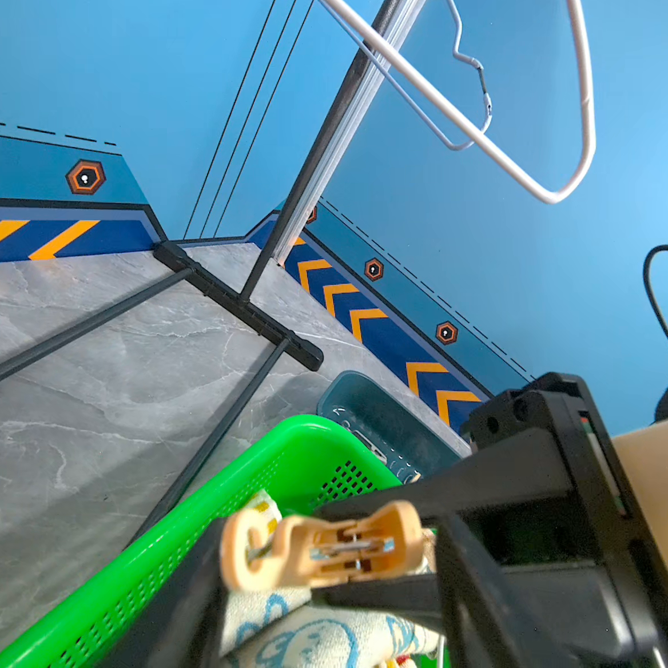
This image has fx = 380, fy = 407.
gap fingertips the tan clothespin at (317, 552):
6 mm
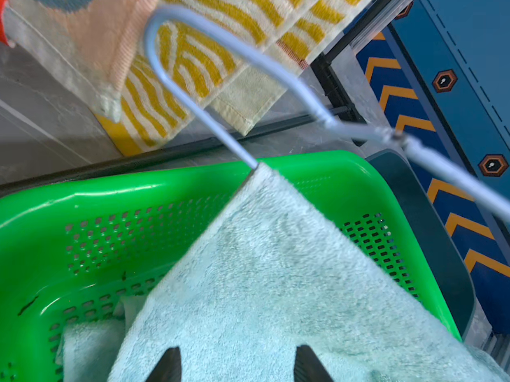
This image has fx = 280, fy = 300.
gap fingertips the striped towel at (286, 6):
180 mm
